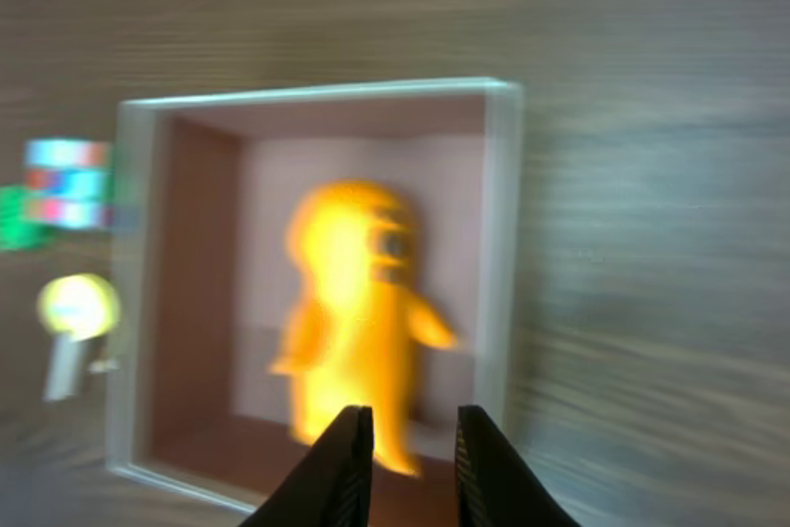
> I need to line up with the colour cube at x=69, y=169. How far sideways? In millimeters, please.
That's 217 millimeters to the left.
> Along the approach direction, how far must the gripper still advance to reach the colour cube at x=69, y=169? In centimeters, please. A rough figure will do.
Still 24 centimeters.
